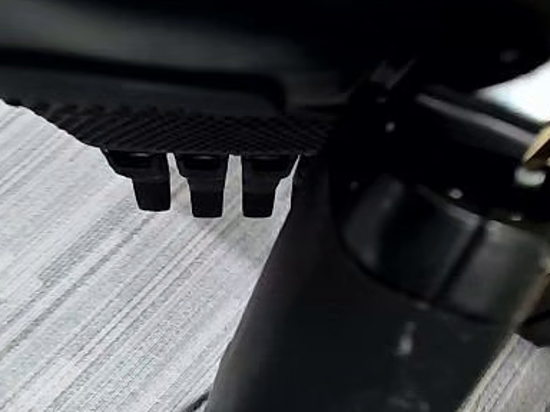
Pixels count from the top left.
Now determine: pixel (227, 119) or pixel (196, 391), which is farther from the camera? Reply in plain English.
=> Pixel (196, 391) is deeper.
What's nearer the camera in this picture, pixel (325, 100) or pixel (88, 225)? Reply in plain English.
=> It's pixel (325, 100).
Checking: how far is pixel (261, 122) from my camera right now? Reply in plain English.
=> The depth is 3.0 in.
